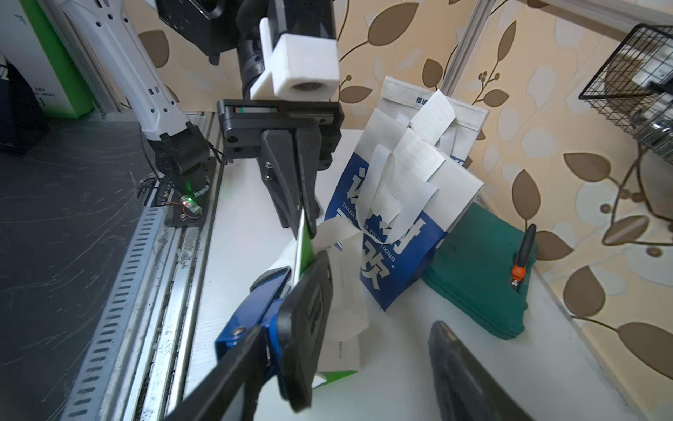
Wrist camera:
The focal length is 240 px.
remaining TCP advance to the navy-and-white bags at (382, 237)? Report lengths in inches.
~10.7 in.
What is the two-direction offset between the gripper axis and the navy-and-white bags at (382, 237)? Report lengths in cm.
6.5 cm right, 13.3 cm down.
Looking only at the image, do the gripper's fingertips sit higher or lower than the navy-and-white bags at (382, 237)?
Lower.
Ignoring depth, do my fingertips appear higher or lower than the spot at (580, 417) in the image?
Higher.
